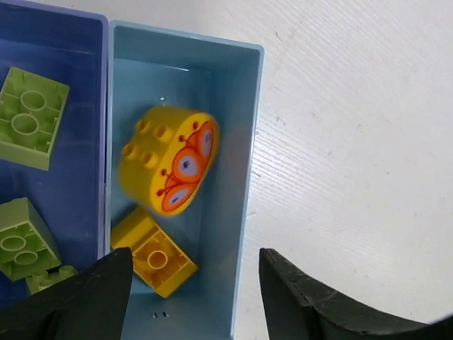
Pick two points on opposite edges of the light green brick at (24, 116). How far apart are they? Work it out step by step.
Actual size ~ 5.1 cm
Opposite edges: (13, 162), (36, 74)
Size in the image = sqrt((36 - 13)**2 + (162 - 74)**2) = 91 px
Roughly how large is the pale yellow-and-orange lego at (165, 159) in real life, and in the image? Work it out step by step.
Actual size ~ 5.9 cm
Opposite edges: (141, 203), (192, 111)
Size in the image = sqrt((192 - 141)**2 + (203 - 111)**2) = 105 px
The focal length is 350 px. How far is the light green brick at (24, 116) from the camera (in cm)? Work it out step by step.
Depth = focal length * actual size / size in the image = 350 * 5.1 / 91 = 19.6 cm
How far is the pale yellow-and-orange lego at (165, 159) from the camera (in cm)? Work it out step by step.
Depth = focal length * actual size / size in the image = 350 * 5.9 / 105 = 19.7 cm
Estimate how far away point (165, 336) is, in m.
0.20
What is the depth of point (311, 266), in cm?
30.0
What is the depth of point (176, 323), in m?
0.22
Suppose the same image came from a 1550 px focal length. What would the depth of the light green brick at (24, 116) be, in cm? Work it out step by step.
Depth = focal length * actual size / size in the image = 1550 * 5.1 / 91 = 86.9 cm
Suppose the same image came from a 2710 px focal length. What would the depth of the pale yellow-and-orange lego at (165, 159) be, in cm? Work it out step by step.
Depth = focal length * actual size / size in the image = 2710 * 5.9 / 105 = 152.3 cm
